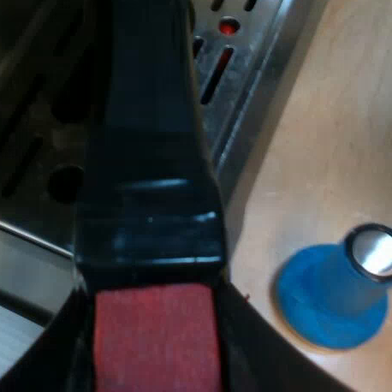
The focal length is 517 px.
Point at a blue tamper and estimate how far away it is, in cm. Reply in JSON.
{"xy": [335, 294], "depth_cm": 21.9}
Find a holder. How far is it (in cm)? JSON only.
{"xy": [146, 152], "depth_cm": 9.4}
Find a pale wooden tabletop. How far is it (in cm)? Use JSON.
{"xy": [330, 152], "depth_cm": 29.3}
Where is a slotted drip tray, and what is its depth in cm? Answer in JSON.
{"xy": [245, 58], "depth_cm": 25.3}
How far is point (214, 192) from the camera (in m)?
0.093
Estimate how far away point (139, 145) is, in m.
0.095
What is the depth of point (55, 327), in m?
0.092
